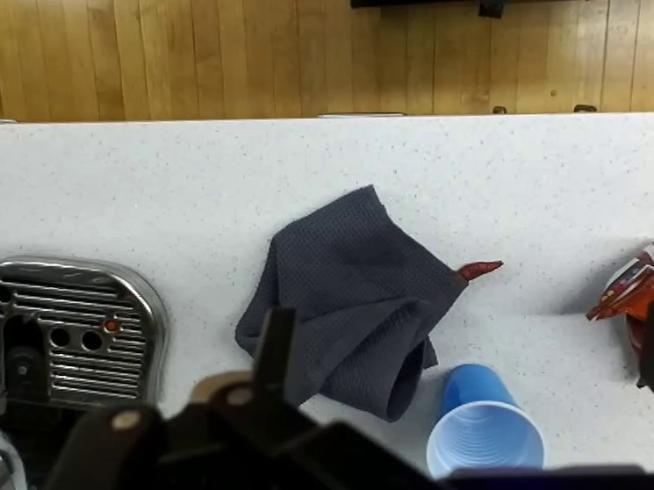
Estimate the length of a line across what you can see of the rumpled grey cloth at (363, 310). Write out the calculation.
True size ≈ 18.3 cm
Opposite edges: (269, 249), (436, 358)
Size in pixels = √((436 − 269)² + (358 − 249)²) = 199 px
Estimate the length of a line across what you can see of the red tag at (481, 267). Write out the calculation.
True size ≈ 3.9 cm
Opposite edges: (459, 275), (501, 261)
Size in pixels = √((501 − 459)² + (275 − 261)²) = 44 px
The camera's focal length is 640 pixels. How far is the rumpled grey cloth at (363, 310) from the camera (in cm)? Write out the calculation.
Distance = focal length × true size ÷ size in pixels = 640 × 18.3 ÷ 199 = 58.9 cm
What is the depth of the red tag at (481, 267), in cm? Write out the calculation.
Distance = focal length × true size ÷ size in pixels = 640 × 3.9 ÷ 44 = 56.7 cm
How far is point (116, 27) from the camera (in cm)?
141.1
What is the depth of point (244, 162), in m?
0.579
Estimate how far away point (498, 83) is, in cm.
135.3
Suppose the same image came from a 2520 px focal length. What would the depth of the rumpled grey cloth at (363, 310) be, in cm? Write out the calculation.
Distance = focal length × true size ÷ size in pixels = 2520 × 18.3 ÷ 199 = 231.7 cm
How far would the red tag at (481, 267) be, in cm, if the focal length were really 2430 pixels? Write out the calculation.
Distance = focal length × true size ÷ size in pixels = 2430 × 3.9 ÷ 44 = 215.4 cm
